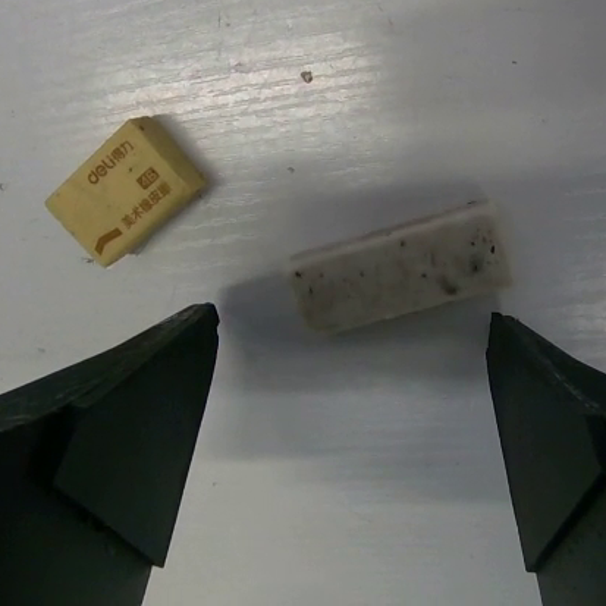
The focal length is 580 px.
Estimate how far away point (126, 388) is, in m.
0.10
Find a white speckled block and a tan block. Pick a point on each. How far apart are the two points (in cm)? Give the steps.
White speckled block: at (427, 261), depth ≈ 14.3 cm
Tan block: at (138, 179), depth ≈ 13.5 cm
Difference across the image ≈ 7.1 cm
Depth difference = 14.3 − 13.5 = 0.8 cm
Straight-line distance = √(difference across the image² + depth difference²) = √(7.1² + 0.8²) = 7.1 cm
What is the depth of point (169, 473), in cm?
11.8
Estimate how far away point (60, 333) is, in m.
0.16
